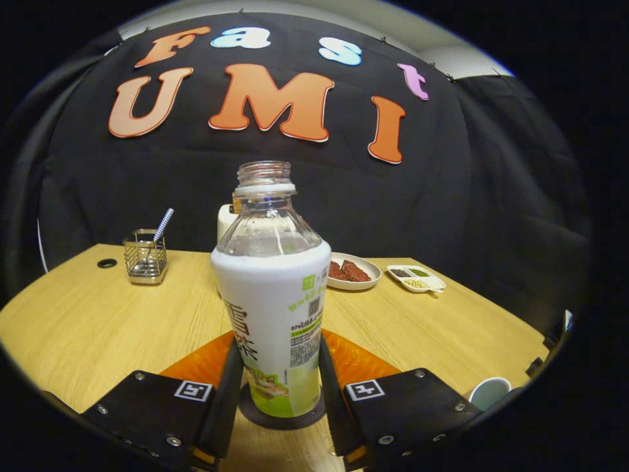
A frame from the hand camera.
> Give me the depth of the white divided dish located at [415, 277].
18.9 in
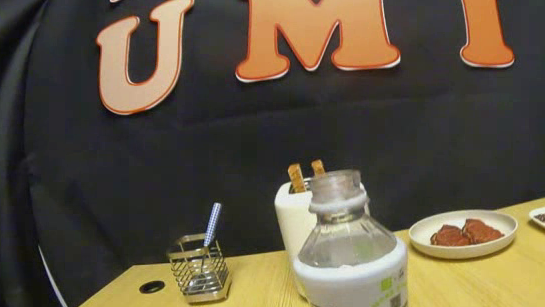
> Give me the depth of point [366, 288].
4.6 in
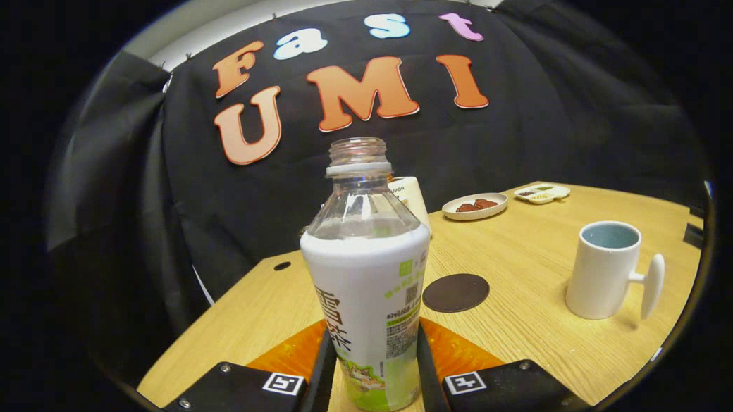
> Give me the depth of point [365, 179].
3.8 in
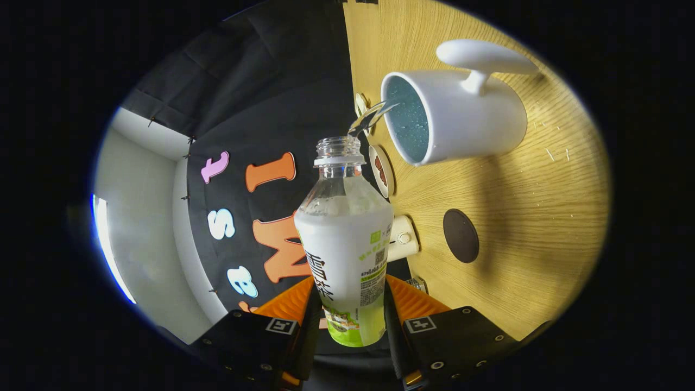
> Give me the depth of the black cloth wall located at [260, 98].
33.6 in
